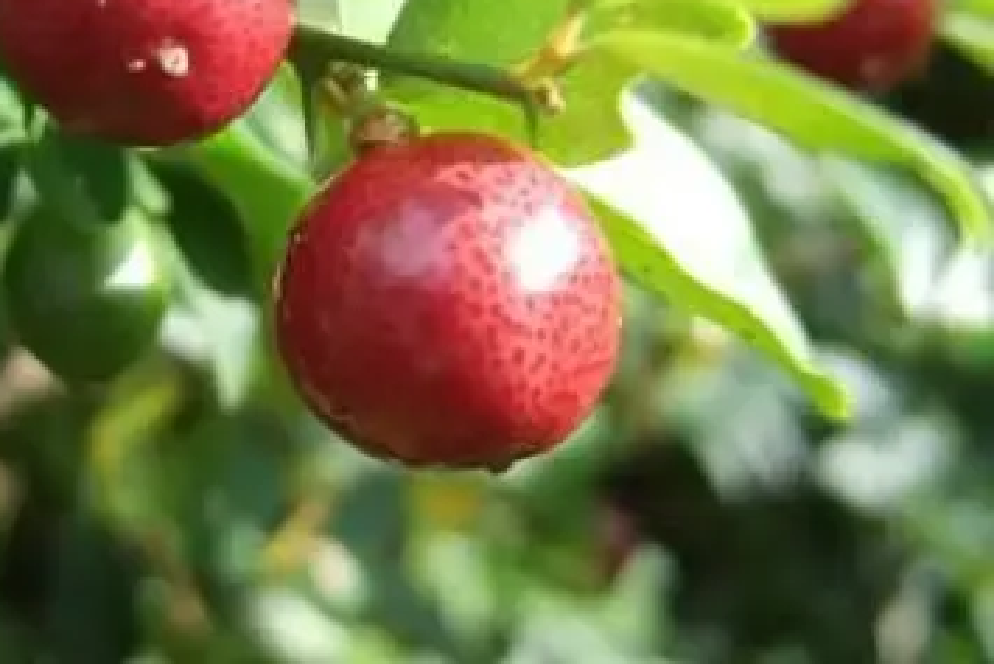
1. To grasp the ripe red fruit located at (449, 303), what opening width is needed? [inches] Tell me briefly.
Around 0.6 inches, I'd say.
2. The green unripe fruit located at (85, 292) and the blurred green leaf located at (810, 116): which is further from the camera? Tell me briefly.
That would be the green unripe fruit.
